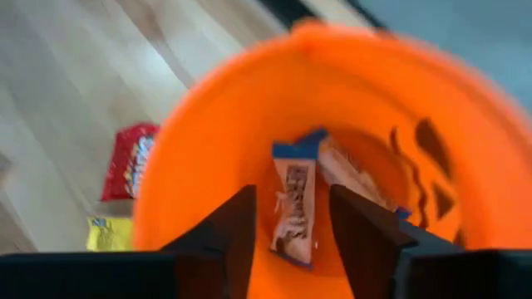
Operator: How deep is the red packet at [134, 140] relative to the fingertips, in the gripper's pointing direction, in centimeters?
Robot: 13.0 centimeters.
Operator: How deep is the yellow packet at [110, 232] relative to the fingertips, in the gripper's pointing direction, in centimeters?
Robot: 10.0 centimeters.
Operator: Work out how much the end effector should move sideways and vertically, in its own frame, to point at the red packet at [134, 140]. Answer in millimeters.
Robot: Left by 132 millimeters, then down by 21 millimeters.
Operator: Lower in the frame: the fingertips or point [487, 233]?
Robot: Point [487, 233].
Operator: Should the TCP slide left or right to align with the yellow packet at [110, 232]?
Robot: Left.
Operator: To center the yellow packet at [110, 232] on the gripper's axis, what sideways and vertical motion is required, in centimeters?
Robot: Left by 15.4 centimeters, then down by 9.7 centimeters.
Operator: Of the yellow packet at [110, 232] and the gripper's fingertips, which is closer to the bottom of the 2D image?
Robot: The yellow packet at [110, 232].
